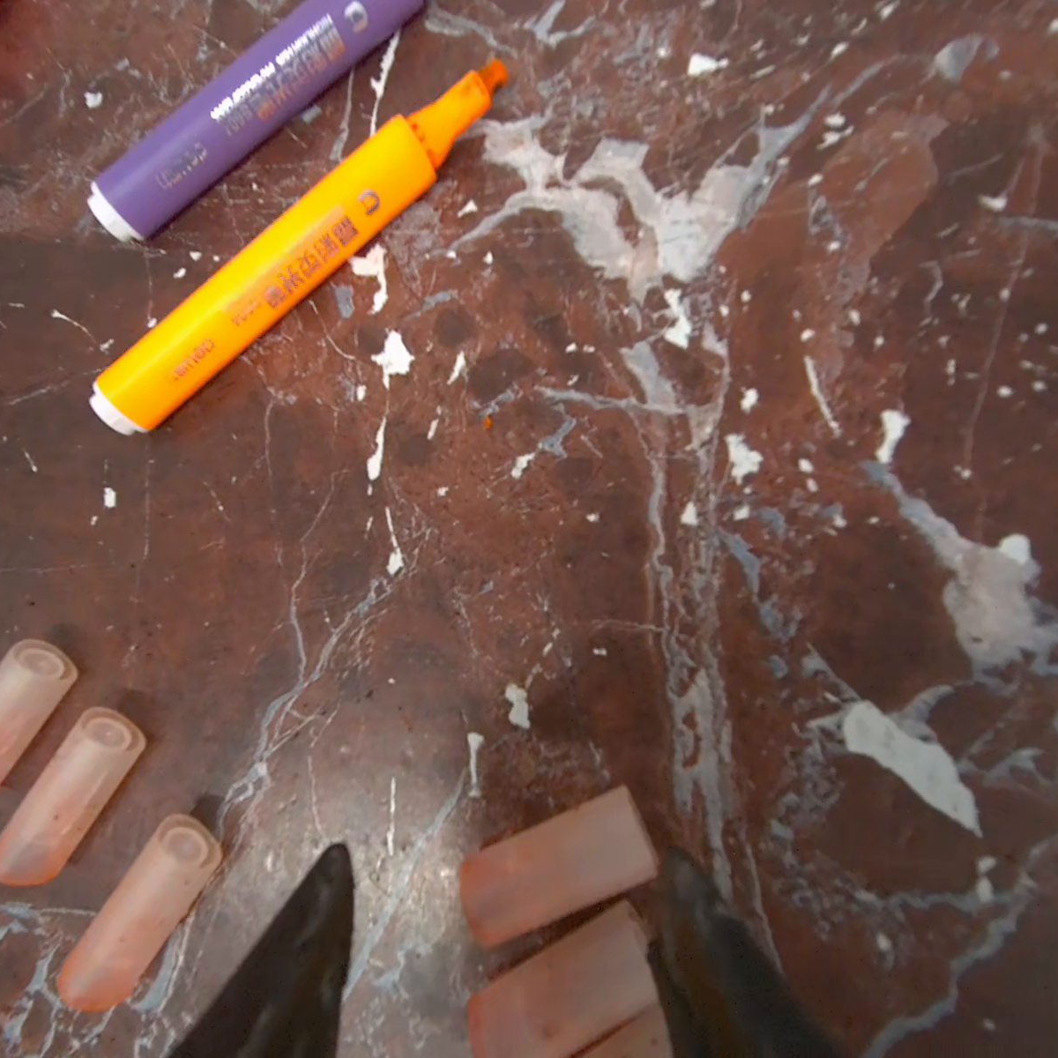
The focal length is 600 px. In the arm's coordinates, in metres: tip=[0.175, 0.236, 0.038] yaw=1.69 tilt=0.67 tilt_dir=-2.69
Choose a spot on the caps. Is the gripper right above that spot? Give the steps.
Caps: at (65, 796)
Going straight down, the gripper lands at: (522, 824)
Gap right in the picture ≈ -0.102 m
Gap up in the picture ≈ 0.002 m
Picture right, in the arm's axes = (cos(yaw), sin(yaw)) = (cos(1.69), sin(1.69)) = (-0.119, 0.993)
Picture up, in the arm's axes = (-sin(yaw), cos(yaw)) = (-0.993, -0.119)
Move = gap right × picture right + gap up × picture up = -0.102 × (-0.119, 0.993) + 0.002 × (-0.993, -0.119) = (0.010, -0.102) m
Target = tip + move = (0.175, 0.236) + (0.010, -0.102) = (0.185, 0.134) m
Length of the move = √(0.010² + (-0.102)²) = 0.102 m
Lined up (within 0.02 m)? 0.102 ≥ 0.02, so no
